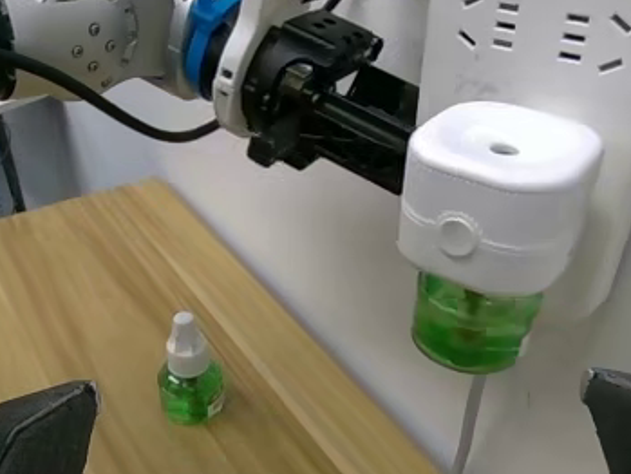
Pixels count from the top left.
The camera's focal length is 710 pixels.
Q: With the gripper opened to 7 cm, will the spare bottle fit between the fingers?
A: Yes.
Q: Please compare the heater and the spare bottle and say which is nearer to the camera. Reply in plain English.
A: Looks like the heater.
